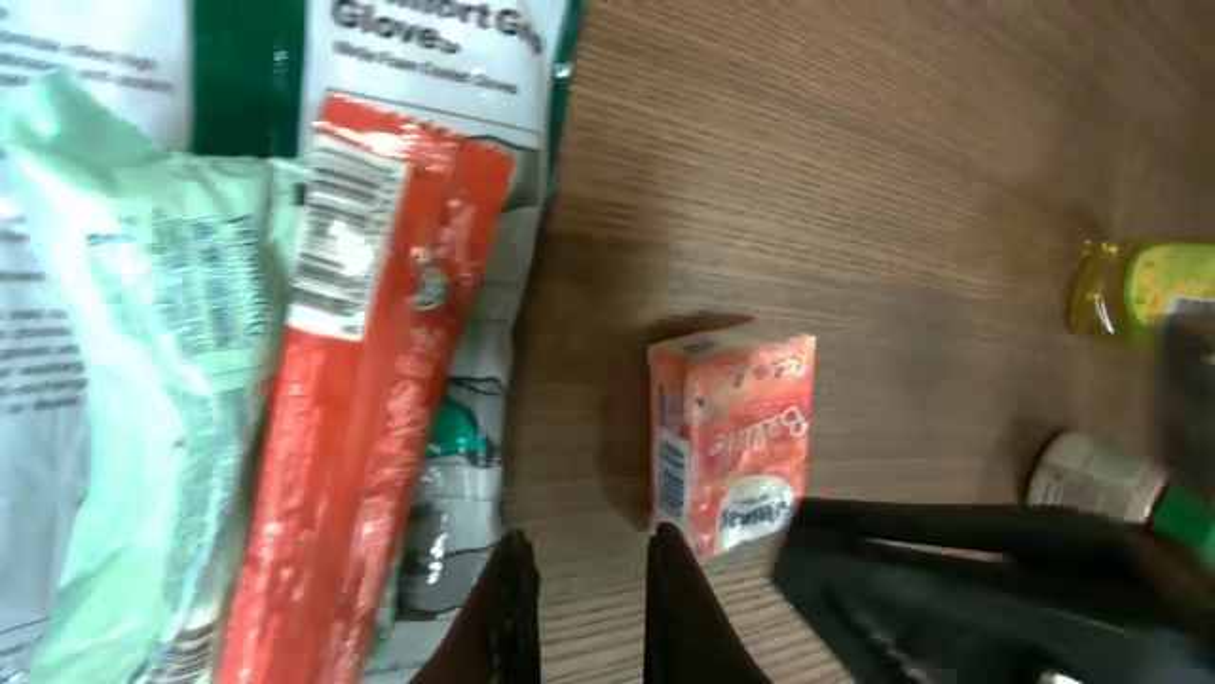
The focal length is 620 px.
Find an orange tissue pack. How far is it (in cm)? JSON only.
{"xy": [731, 437], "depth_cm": 19.5}
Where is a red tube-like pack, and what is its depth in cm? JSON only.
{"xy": [361, 380], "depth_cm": 10.8}
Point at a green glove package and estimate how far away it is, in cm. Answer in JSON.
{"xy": [447, 56], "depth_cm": 13.8}
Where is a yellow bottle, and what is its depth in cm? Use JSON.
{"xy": [1121, 285], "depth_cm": 32.9}
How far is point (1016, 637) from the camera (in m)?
0.13
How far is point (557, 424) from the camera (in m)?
0.19
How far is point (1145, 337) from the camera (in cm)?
33.0
